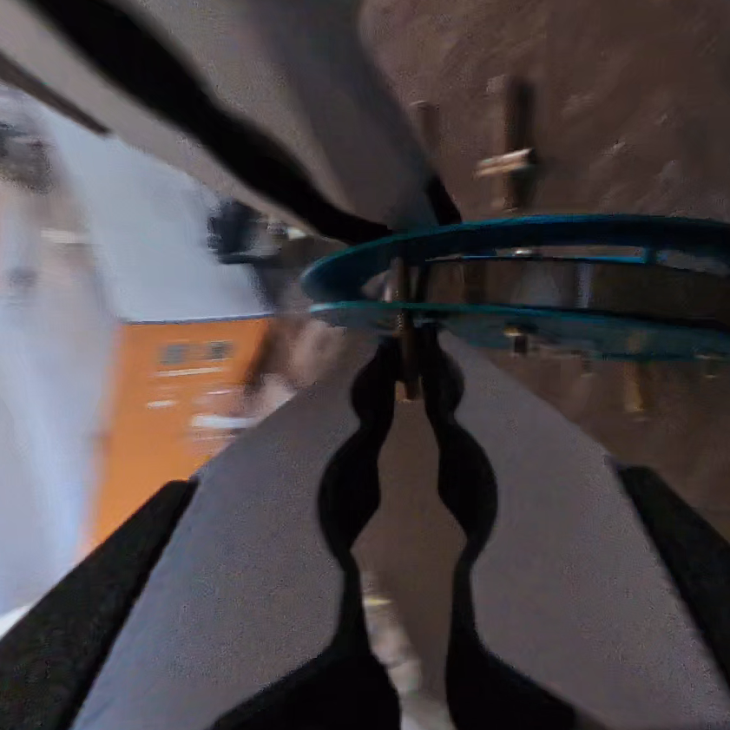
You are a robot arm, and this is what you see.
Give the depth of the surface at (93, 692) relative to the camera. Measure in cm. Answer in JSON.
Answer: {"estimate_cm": 6.8}
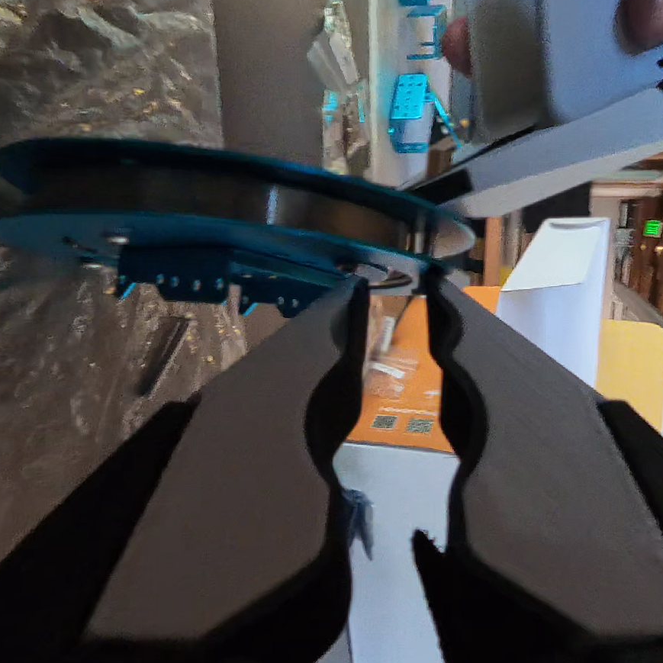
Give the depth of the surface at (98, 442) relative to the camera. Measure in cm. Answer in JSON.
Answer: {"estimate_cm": 21.2}
